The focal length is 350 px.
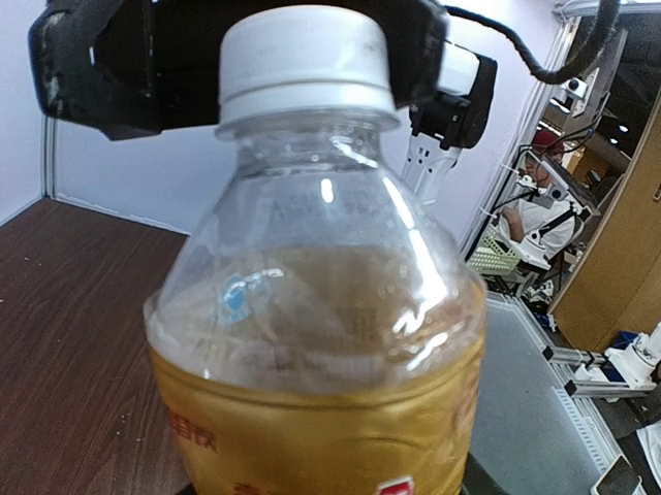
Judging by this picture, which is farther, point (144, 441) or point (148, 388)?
point (148, 388)

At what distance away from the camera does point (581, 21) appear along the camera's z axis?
49.5 cm

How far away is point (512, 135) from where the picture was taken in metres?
0.662

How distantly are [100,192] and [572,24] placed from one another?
1113mm

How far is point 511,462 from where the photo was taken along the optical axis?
1.359ft

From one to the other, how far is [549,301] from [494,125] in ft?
9.195

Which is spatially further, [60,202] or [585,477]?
[60,202]

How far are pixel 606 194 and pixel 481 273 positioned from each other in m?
2.608

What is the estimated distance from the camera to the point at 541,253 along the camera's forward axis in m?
1.252

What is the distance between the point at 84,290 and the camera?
1.439 feet

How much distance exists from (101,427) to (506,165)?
0.834m

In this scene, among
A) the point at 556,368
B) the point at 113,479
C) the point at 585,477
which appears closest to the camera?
the point at 113,479

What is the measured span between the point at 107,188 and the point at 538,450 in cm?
99.1

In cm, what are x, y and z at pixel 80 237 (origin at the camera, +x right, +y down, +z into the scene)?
(-49.0, -3.8, 53.2)

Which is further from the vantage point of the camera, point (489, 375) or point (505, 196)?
point (505, 196)

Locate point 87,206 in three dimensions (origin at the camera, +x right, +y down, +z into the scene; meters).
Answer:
(-0.562, -0.114, 0.631)

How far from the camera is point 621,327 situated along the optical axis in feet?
6.359

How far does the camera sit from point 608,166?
13.152 ft

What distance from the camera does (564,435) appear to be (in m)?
0.487

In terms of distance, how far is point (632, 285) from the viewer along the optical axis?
187.2 cm

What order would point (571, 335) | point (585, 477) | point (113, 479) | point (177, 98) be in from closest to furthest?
point (177, 98) < point (113, 479) < point (585, 477) < point (571, 335)

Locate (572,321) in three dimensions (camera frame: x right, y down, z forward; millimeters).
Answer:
(1939, 527, 2417)

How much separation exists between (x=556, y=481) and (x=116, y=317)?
710mm
